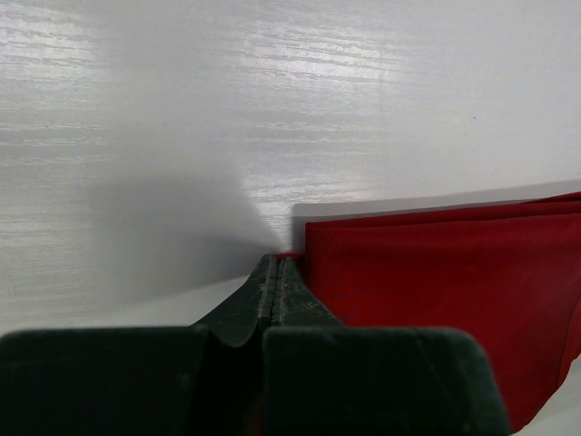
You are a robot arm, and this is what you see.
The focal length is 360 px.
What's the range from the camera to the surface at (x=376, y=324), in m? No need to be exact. It's about 0.18 meters away.
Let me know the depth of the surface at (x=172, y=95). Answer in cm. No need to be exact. It's roughly 11 centimeters from the lens.
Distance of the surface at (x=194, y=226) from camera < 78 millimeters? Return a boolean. false
